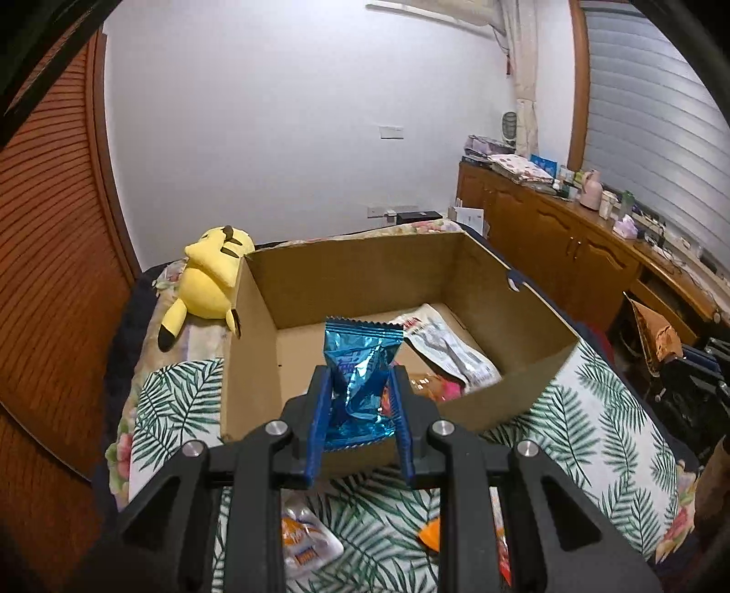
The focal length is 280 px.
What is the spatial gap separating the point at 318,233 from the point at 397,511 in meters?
1.976

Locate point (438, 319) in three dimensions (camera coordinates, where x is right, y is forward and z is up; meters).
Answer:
(0.112, 0.404, -0.024)

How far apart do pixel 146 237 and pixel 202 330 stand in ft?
4.825

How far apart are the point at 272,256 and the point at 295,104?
5.334 ft

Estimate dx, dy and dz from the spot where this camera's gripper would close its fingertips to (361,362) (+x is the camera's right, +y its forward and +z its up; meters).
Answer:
(0.000, -0.009, 0.008)

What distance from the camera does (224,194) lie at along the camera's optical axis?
1.605 meters

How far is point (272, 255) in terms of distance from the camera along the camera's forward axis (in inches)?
12.85

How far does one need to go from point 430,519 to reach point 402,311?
29.8 centimetres

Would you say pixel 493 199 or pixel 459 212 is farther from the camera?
pixel 459 212

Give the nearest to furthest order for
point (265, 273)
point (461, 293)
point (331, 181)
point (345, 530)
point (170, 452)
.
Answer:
point (345, 530) → point (170, 452) → point (265, 273) → point (461, 293) → point (331, 181)

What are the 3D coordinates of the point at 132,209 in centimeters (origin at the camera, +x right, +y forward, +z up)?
(-160.4, 137.6, 65.2)

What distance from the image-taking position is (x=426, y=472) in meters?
0.065

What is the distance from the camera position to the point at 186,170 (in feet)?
4.613

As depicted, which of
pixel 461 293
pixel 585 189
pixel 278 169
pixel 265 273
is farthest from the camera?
pixel 278 169

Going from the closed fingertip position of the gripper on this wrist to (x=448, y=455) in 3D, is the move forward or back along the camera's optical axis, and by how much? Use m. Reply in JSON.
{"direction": "back", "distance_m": 0.062}

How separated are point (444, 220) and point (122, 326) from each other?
1.453m

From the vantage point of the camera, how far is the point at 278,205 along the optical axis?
178.7 cm

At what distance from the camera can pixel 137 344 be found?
0.608 metres

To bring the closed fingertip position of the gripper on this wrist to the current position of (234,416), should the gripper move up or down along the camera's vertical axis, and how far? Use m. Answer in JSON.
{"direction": "down", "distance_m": 0.042}

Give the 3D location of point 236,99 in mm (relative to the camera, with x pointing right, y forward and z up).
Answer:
(-772, 1248, 1244)

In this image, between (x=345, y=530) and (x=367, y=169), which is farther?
(x=367, y=169)

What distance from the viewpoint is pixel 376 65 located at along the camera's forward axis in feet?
4.444

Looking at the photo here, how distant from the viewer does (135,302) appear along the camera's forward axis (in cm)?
73.0

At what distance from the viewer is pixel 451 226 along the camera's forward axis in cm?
130.9

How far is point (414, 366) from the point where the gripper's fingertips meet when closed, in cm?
23.1

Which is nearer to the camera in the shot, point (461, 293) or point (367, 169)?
point (461, 293)

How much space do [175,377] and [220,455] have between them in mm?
327
